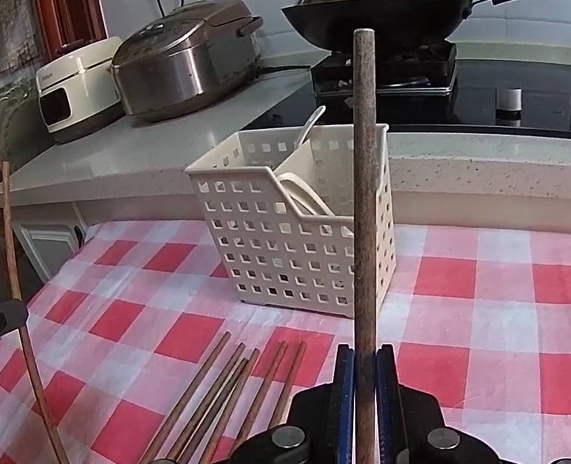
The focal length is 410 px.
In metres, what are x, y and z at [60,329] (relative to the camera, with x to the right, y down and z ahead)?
(-0.288, 0.113, 0.442)

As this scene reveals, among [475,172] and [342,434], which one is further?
[475,172]

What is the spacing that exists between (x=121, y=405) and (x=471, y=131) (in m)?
0.453

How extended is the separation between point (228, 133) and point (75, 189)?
0.292 meters

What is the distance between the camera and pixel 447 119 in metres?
0.438

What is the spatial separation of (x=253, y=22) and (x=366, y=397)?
2.937 ft

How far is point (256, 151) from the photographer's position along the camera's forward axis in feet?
1.246

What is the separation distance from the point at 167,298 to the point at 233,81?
0.529 metres

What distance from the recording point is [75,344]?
410mm

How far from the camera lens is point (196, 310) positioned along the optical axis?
0.411 meters

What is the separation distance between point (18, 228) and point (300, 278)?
0.900 m

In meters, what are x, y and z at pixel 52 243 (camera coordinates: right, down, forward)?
(-0.548, 0.016, 0.835)

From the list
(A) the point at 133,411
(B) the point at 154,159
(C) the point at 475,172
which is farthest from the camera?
(B) the point at 154,159

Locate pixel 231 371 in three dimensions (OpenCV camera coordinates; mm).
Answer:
(-48, 116, 328)

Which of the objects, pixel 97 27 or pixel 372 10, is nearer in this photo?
pixel 372 10

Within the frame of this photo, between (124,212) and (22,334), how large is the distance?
42.8 cm

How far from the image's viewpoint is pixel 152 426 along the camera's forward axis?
0.295 metres

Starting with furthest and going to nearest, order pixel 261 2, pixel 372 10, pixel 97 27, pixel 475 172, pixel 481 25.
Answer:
pixel 97 27, pixel 261 2, pixel 481 25, pixel 372 10, pixel 475 172

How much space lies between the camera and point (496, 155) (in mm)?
347

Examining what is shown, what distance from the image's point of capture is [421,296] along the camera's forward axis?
0.348 meters

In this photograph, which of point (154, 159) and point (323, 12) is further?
point (154, 159)

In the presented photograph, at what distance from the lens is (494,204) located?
38.2cm

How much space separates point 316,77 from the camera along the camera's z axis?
0.604m
